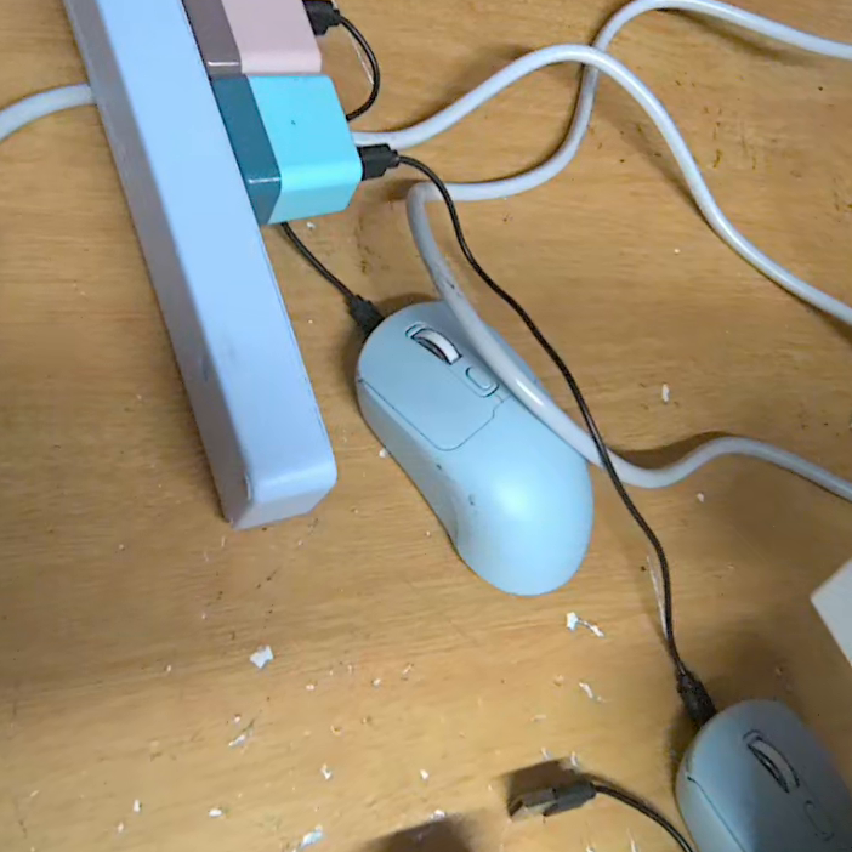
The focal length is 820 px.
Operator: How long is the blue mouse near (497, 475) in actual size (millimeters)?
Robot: ~104 mm
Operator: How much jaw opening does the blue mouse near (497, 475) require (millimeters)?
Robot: ~44 mm
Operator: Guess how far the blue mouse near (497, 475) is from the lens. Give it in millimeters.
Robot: ~272 mm
